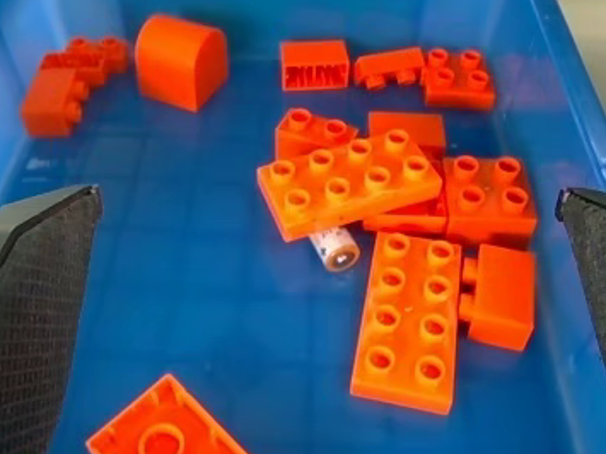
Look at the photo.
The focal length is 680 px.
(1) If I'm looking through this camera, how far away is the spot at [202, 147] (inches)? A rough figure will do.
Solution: 11 in
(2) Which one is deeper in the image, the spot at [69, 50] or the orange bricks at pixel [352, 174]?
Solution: The spot at [69, 50]
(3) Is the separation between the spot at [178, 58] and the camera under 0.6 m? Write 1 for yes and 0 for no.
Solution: 1
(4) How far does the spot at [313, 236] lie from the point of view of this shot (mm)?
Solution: 236 mm
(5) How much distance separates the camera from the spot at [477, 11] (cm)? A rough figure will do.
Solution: 30 cm
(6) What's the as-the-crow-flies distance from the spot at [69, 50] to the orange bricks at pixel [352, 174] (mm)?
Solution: 153 mm
